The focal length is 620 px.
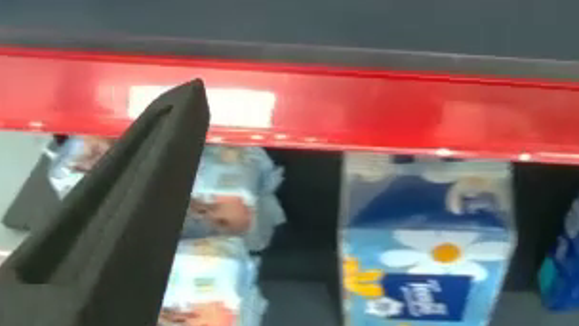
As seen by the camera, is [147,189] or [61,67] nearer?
[147,189]

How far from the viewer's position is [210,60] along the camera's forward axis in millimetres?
297

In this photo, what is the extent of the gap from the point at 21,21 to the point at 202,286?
0.321 metres

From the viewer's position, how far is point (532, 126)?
272 millimetres

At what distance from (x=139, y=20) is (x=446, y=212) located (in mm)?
285

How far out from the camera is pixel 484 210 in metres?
0.481

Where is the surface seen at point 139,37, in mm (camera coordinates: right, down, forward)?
(-68, -58, 298)

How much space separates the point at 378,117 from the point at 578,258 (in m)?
0.369

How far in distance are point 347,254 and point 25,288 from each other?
0.437m

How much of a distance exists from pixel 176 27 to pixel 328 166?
48.1 centimetres

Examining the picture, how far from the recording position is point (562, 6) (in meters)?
0.296

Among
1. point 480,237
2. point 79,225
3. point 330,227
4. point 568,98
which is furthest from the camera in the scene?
point 330,227

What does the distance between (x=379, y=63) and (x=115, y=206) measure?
0.204m

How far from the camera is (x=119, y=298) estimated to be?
91 millimetres

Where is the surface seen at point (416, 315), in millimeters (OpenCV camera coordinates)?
(120, 143, 583)

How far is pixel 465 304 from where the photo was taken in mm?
559

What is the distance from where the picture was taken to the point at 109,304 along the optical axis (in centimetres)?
8.8

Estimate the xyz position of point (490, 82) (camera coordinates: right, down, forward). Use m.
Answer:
(0.091, -0.036, 0.272)

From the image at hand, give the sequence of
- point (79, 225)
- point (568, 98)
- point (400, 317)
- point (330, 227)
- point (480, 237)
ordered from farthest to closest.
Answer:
1. point (330, 227)
2. point (400, 317)
3. point (480, 237)
4. point (568, 98)
5. point (79, 225)

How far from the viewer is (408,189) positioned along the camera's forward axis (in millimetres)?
496

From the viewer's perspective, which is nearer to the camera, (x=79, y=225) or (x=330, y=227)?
(x=79, y=225)

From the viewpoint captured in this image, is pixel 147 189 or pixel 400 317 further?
pixel 400 317

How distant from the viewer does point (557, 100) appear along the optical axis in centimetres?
26.9
